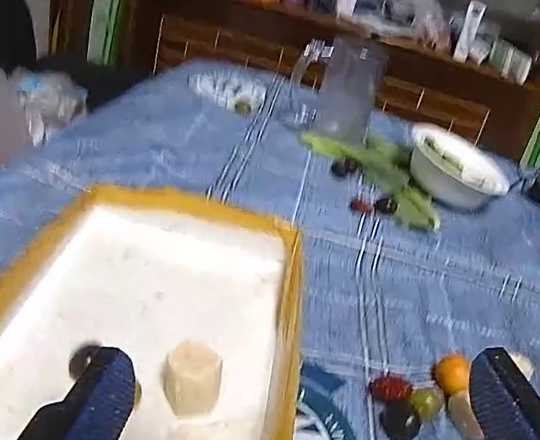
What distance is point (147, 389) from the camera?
0.953 feet

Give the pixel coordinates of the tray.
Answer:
(280, 359)

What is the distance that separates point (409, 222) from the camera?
54.8 cm

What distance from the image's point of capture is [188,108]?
0.667 m

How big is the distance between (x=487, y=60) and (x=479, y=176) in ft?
2.654

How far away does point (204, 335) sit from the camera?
343mm

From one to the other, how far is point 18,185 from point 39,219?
2.13 inches

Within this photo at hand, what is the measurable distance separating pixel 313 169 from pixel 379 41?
2.478 feet

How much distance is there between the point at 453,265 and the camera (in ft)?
1.588

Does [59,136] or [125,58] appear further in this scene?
[125,58]

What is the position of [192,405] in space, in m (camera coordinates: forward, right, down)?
(0.276, -0.047, 0.110)

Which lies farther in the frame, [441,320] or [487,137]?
[487,137]

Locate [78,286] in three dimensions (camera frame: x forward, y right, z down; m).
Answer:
(0.348, -0.145, 0.049)

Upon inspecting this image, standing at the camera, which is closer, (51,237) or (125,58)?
(51,237)

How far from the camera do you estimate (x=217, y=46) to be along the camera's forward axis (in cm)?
134.0

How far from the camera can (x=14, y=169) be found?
1.440ft

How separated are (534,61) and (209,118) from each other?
1.024 m

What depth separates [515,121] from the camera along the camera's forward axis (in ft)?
4.097
